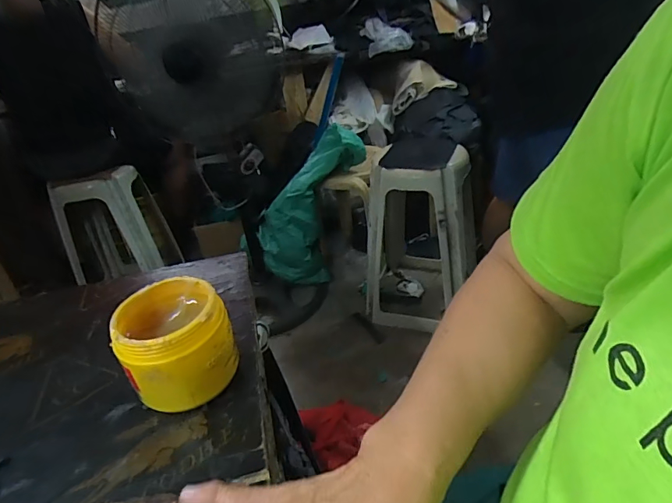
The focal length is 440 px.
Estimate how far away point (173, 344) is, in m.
0.353
